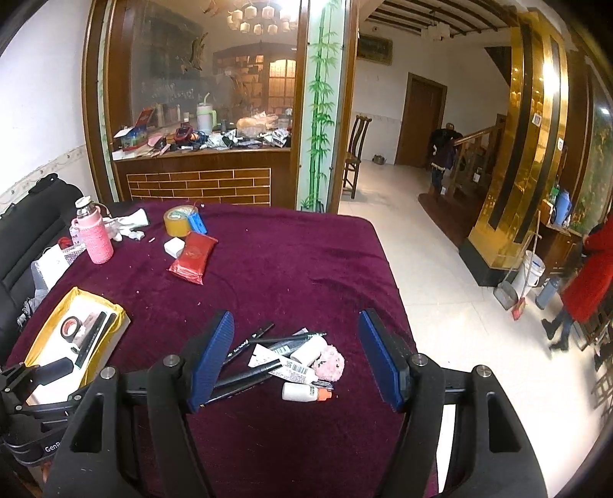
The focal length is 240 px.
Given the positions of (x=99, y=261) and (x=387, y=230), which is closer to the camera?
(x=99, y=261)

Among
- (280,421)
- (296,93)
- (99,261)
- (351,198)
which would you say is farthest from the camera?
(351,198)

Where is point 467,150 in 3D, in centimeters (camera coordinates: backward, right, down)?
(-228.5, 227.9, -132.8)

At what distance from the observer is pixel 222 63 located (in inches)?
38.18

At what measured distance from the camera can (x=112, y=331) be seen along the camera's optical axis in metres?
0.306

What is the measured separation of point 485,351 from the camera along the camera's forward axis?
1.072 metres

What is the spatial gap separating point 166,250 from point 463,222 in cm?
269.0

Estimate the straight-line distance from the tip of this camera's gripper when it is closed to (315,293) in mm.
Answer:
359

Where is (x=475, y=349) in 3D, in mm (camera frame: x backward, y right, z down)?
(-1099, 1174, 636)

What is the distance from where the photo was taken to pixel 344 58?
0.916 meters

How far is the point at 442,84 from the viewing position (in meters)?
3.112

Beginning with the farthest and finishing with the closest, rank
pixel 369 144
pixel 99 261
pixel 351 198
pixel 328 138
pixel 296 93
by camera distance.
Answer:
pixel 369 144 > pixel 351 198 > pixel 328 138 > pixel 296 93 > pixel 99 261

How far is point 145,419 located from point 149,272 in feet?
1.140

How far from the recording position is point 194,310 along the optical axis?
41.9 centimetres

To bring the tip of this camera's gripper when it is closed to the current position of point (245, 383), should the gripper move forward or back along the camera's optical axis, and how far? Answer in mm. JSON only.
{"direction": "forward", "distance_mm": 176}

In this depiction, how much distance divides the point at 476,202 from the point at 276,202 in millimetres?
2435

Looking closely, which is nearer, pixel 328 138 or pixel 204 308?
pixel 204 308

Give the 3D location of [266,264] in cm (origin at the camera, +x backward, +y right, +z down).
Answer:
(-54.7, -6.6, 3.0)

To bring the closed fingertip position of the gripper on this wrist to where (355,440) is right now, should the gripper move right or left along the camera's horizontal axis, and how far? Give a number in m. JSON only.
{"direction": "right", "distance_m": 0.084}

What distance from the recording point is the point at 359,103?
3.634 meters

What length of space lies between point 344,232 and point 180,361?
64.3 centimetres

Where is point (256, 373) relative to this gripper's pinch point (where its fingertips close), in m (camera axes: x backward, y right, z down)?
(-0.178, -0.057, 0.139)

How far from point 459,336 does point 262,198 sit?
1.530 meters

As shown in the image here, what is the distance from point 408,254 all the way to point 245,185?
146.1cm

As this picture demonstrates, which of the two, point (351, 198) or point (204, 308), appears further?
point (351, 198)

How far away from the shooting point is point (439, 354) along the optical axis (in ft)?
3.641

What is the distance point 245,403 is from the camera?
28.8cm
